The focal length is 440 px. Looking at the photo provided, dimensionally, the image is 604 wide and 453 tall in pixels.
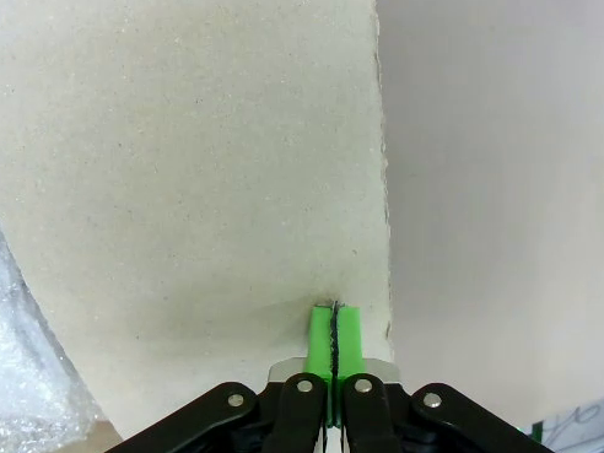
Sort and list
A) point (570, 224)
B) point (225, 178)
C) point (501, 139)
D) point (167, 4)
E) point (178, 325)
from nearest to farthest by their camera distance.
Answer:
point (167, 4)
point (225, 178)
point (178, 325)
point (501, 139)
point (570, 224)

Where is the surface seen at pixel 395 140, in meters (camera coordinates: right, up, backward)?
(0.048, 0.043, -0.220)

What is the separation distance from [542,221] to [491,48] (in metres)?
0.12

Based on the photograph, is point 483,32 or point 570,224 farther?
point 570,224

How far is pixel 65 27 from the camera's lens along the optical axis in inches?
3.46

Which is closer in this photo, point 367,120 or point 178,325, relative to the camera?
point 367,120

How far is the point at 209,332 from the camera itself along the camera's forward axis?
135 mm

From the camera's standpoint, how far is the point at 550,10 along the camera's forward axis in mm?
188

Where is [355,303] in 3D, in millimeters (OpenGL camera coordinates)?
(16, -24, -136)

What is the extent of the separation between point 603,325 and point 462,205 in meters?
0.21

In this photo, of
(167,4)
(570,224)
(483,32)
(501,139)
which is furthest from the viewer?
(570,224)

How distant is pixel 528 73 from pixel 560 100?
0.03 m

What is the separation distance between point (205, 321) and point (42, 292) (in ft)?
0.17

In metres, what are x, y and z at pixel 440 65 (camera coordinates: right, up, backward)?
(0.067, 0.078, -0.201)

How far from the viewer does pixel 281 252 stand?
124 mm

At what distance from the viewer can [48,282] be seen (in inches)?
4.70

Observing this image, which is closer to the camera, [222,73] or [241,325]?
[222,73]

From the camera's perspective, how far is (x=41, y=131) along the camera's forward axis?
9.9 centimetres

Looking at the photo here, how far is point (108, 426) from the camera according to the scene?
0.31 m

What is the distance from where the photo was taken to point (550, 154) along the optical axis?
0.23 metres

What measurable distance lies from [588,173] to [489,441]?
22.3cm

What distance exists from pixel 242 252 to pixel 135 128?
4.4cm

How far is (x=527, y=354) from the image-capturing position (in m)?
0.32
